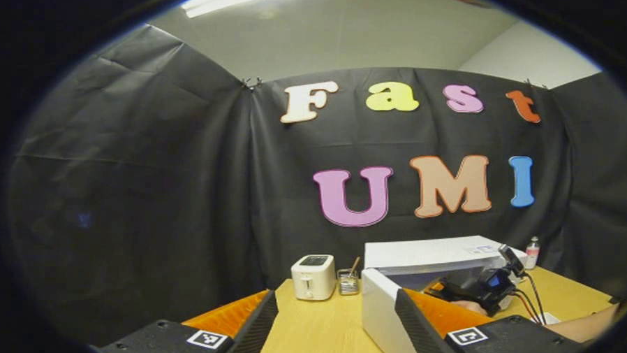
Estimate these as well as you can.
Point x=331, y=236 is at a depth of 90.0 cm.
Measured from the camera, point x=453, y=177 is 76.6 cm away.
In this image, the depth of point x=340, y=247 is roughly 88.5 cm.
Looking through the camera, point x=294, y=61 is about 152.5 cm away.
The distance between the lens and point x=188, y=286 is 57.0 cm.
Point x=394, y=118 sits 86.8 cm from the camera.
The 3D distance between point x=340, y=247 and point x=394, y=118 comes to 66.5 cm.
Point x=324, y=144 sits 95.3 cm from the camera.
